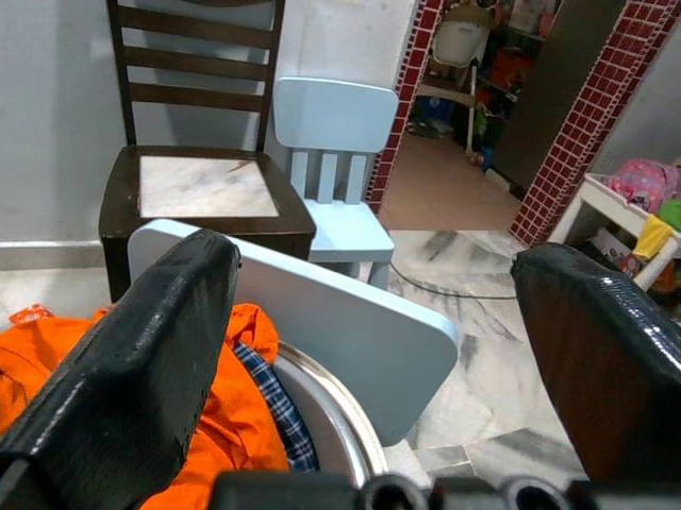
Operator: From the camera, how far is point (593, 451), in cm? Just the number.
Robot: 7.4
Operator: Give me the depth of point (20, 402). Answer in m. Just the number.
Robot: 0.319
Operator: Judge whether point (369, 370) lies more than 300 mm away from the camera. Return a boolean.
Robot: True
